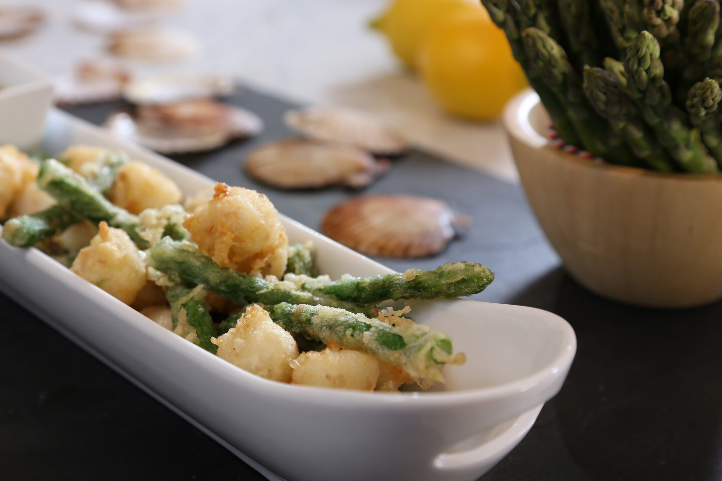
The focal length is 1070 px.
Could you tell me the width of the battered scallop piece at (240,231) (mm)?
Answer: 34 mm.
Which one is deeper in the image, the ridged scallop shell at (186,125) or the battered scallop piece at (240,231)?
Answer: The ridged scallop shell.
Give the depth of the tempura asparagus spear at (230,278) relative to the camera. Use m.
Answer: 0.350 m.
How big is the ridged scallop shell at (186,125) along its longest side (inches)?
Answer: 3.3 in.
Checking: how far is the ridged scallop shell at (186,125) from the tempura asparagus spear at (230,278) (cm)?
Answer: 23.3 cm.
